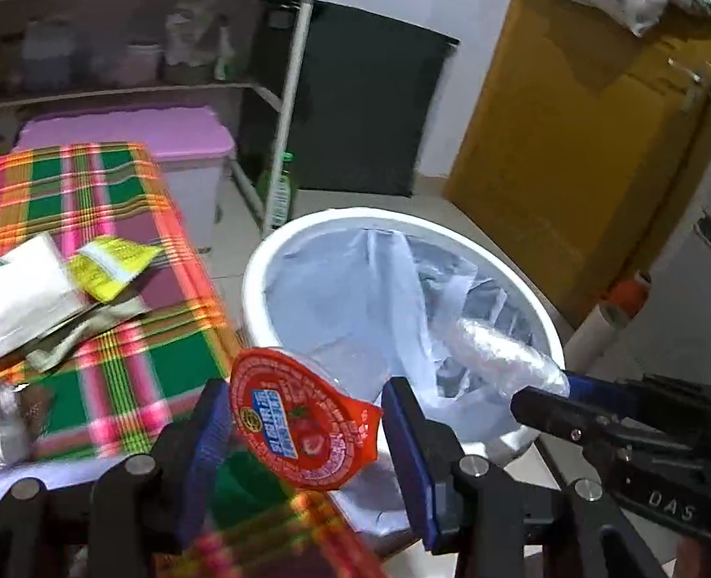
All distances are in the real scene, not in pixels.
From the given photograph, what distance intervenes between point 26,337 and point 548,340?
0.345 meters

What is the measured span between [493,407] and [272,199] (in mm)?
887

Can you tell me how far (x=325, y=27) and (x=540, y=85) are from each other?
29.83 inches

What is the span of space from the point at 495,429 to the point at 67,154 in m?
0.462

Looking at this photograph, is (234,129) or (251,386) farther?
(234,129)

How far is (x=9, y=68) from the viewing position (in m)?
0.650

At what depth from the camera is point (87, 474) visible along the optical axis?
113 millimetres

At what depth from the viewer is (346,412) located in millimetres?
91

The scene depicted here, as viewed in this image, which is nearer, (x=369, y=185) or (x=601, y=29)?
(x=601, y=29)

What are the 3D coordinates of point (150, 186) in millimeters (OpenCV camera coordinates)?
(-179, -91, 313)

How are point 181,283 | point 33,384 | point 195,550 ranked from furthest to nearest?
point 181,283
point 33,384
point 195,550

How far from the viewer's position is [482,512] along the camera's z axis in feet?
0.216

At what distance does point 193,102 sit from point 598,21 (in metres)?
1.332

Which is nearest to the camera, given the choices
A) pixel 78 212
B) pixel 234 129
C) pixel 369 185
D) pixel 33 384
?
pixel 33 384

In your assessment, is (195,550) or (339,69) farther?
(339,69)

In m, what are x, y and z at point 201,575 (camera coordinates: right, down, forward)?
(-0.058, 0.117, 0.125)

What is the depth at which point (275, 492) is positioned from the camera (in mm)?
163

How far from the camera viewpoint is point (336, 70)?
115.7cm

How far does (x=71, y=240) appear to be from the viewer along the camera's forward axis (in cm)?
24.0

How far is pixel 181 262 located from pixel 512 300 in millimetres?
272

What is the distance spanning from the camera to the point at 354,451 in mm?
95

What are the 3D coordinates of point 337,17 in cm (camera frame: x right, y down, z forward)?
(-3.0, -83.5, 104.0)

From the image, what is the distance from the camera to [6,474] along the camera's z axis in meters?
0.097
